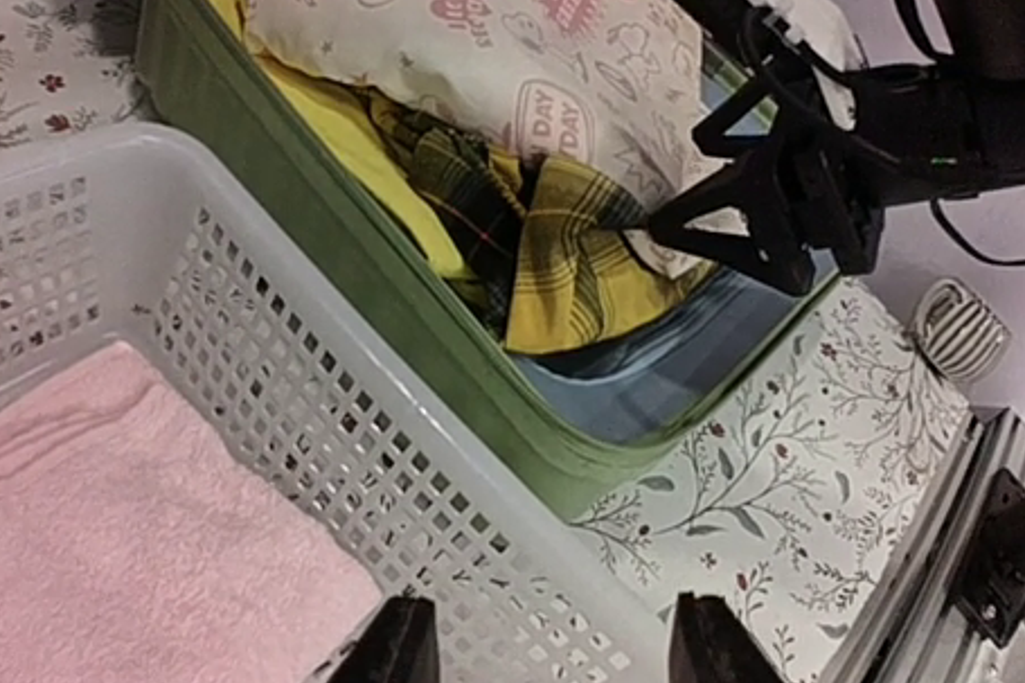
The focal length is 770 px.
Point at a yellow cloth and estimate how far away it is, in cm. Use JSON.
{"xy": [339, 116], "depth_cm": 36.2}
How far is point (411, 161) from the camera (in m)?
0.376
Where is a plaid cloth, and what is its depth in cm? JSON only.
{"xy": [564, 285], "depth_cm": 31.5}
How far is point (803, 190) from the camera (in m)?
0.293
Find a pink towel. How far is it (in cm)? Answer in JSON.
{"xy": [102, 600], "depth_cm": 22.0}
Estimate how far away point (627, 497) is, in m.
0.418
